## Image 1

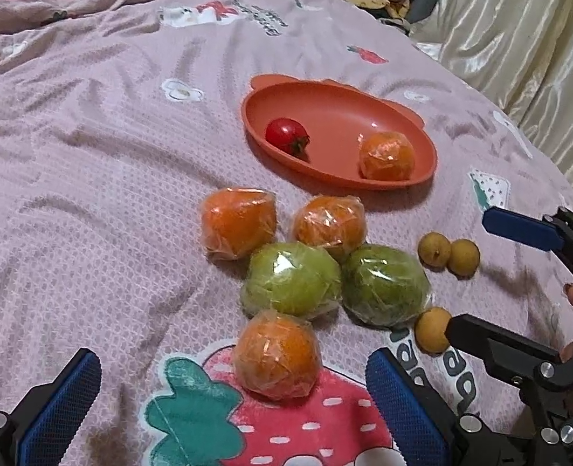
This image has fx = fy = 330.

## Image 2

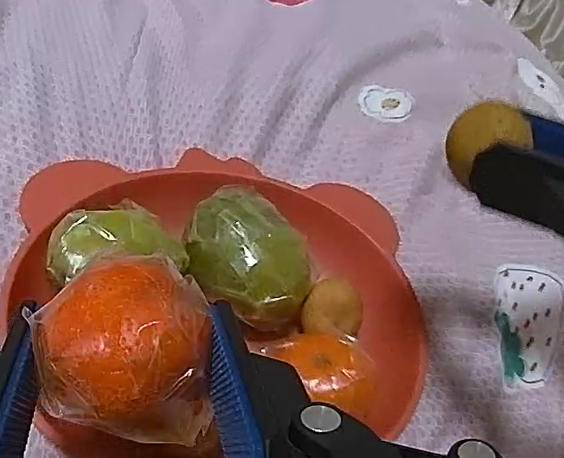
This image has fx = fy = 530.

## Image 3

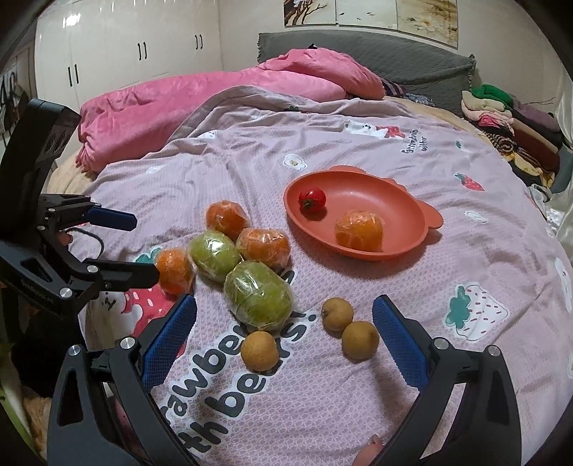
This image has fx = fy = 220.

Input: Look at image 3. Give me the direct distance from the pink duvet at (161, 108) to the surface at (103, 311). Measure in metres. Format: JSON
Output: {"result_m": 0.461}
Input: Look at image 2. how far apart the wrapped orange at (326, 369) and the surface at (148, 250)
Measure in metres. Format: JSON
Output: {"result_m": 0.071}
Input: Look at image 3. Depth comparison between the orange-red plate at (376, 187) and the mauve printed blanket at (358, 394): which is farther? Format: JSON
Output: {"result": "orange-red plate"}
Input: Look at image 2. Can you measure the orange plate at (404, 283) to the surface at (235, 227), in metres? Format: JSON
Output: {"result_m": 0.075}
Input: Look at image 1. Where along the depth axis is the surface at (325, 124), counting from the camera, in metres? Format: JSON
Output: {"result_m": 0.272}
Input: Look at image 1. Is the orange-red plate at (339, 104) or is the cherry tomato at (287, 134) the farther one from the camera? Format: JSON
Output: {"result": "orange-red plate"}
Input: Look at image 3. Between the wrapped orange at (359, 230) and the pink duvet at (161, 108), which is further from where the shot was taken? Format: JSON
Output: {"result": "pink duvet"}
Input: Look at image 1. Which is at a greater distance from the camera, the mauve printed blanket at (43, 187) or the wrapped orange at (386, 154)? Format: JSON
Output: {"result": "wrapped orange"}
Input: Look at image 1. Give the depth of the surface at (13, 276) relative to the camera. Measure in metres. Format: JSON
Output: {"result_m": 0.121}
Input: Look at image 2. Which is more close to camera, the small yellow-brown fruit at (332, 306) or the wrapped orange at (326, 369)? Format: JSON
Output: {"result": "wrapped orange"}
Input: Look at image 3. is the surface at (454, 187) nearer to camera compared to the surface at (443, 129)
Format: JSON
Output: {"result": true}
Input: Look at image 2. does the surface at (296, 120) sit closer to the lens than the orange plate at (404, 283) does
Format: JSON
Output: {"result": false}
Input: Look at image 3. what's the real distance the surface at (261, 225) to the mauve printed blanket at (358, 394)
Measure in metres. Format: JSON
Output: {"result_m": 0.174}
